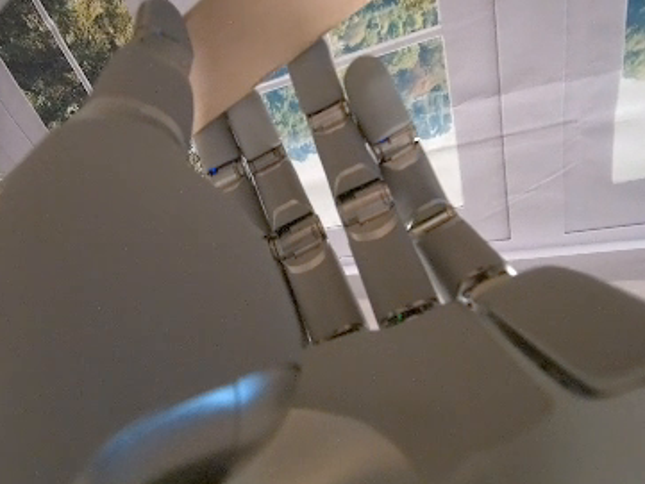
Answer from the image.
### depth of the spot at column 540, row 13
40.1 centimeters

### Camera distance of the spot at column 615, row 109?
44.2 centimeters

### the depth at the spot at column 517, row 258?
56.1 centimeters

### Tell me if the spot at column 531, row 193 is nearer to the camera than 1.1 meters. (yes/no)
Yes

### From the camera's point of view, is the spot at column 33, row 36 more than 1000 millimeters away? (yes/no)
No

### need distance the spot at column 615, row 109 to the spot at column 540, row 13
12.5 centimeters

